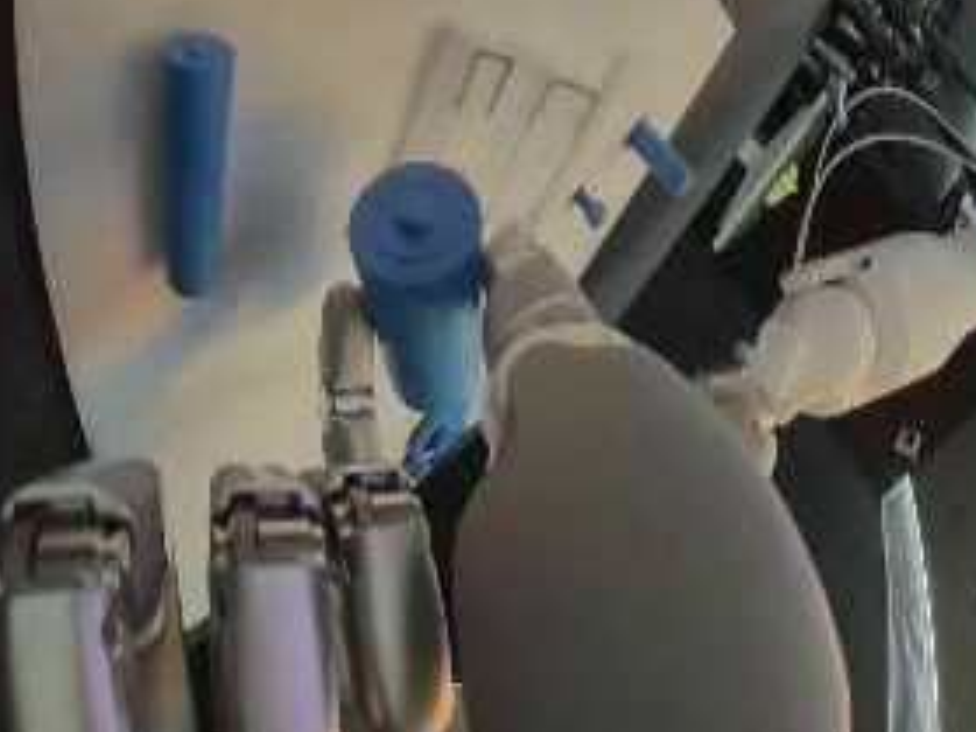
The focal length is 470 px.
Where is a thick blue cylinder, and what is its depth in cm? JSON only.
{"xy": [197, 68], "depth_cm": 7.1}
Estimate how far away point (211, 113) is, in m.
0.078
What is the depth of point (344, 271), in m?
0.171
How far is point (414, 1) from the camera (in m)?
0.109
